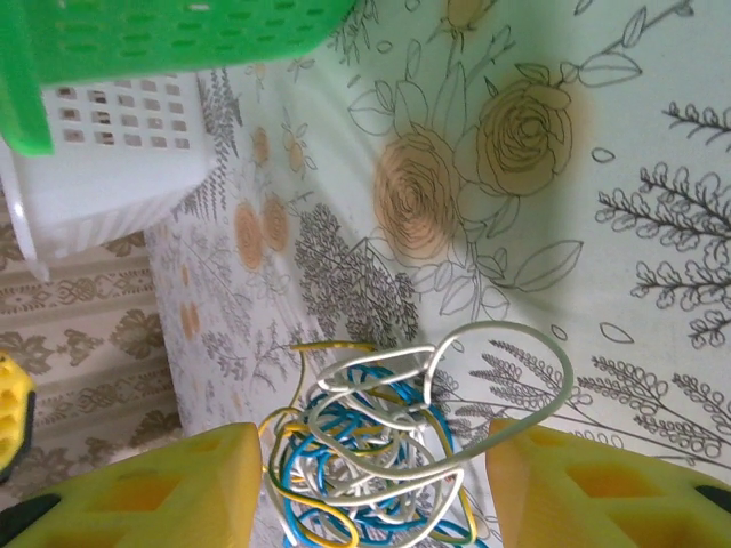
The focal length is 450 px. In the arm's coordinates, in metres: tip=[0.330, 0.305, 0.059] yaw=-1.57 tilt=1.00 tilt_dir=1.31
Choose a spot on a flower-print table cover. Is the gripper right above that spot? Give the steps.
Flower-print table cover: pixel (468, 160)
Going straight down, the gripper lands at: (513, 387)
Offset right in the picture ≈ -0.016 m
Offset up in the picture ≈ 0.058 m
Picture right, in the arm's axes = (cos(yaw), sin(yaw)) = (cos(-1.57), sin(-1.57)) = (0.001, -1.000)
Picture up, in the arm's axes = (-sin(yaw), cos(yaw)) = (1.000, 0.001)
Move = offset right × picture right + offset up × picture up = -0.016 × (0.001, -1.000) + 0.058 × (1.000, 0.001) = (0.058, 0.016) m
Target = tip + move = (0.330, 0.305) + (0.058, 0.016) = (0.388, 0.321) m
Distance to move = √(0.058² + 0.016²) = 0.060 m
Lined up (within 0.02 m)? 0.060 ≥ 0.02, so no
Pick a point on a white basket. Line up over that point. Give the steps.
White basket: pixel (133, 148)
Going straight down, the gripper lands at: (513, 387)
Offset right in the picture ≈ -0.204 m
Offset up in the picture ≈ 0.071 m
Picture right, in the arm's axes = (cos(yaw), sin(yaw)) = (cos(-1.57), sin(-1.57)) = (0.001, -1.000)
Picture up, in the arm's axes = (-sin(yaw), cos(yaw)) = (1.000, 0.001)
Move = offset right × picture right + offset up × picture up = -0.204 × (0.001, -1.000) + 0.071 × (1.000, 0.001) = (0.071, 0.204) m
Target = tip + move = (0.330, 0.305) + (0.071, 0.204) = (0.401, 0.509) m
Distance to move = √(0.071² + 0.204²) = 0.216 m
Already lined up (within 0.02 m)? 0.216 ≥ 0.02, so no
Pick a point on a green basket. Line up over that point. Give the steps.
Green basket: pixel (57, 42)
Going straight down, the gripper lands at: (513, 387)
Offset right in the picture ≈ -0.052 m
Offset up in the picture ≈ 0.083 m
Picture right, in the arm's axes = (cos(yaw), sin(yaw)) = (cos(-1.57), sin(-1.57)) = (0.001, -1.000)
Picture up, in the arm's axes = (-sin(yaw), cos(yaw)) = (1.000, 0.001)
Move = offset right × picture right + offset up × picture up = -0.052 × (0.001, -1.000) + 0.083 × (1.000, 0.001) = (0.083, 0.052) m
Target = tip + move = (0.330, 0.305) + (0.083, 0.052) = (0.413, 0.357) m
Distance to move = √(0.083² + 0.052²) = 0.098 m
Already lined up (within 0.02 m)? 0.098 ≥ 0.02, so no
